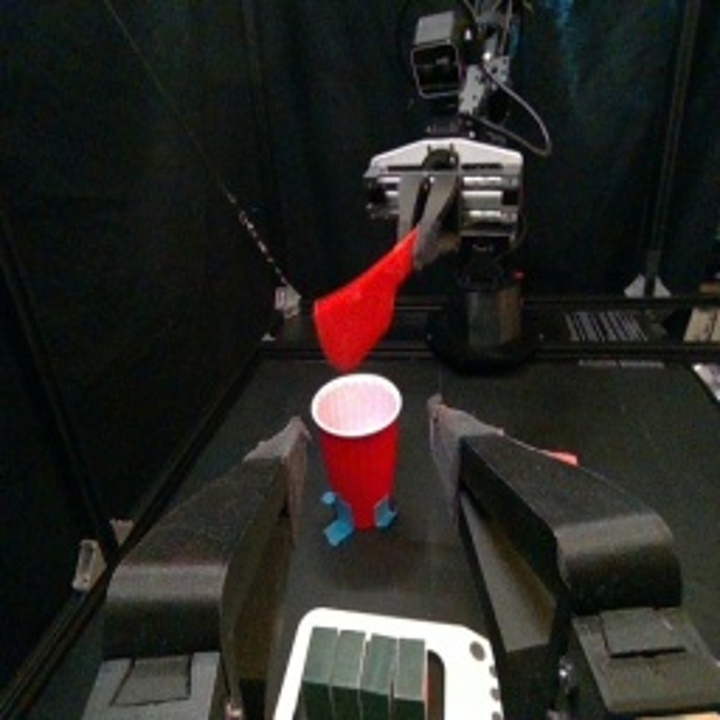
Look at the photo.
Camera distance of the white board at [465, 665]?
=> About 34.1 centimeters
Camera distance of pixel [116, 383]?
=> About 51.6 centimeters
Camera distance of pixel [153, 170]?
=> About 57.8 centimeters
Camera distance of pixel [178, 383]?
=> About 62.9 centimeters
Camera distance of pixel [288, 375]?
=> About 78.3 centimeters
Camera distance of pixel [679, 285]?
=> About 86.3 centimeters
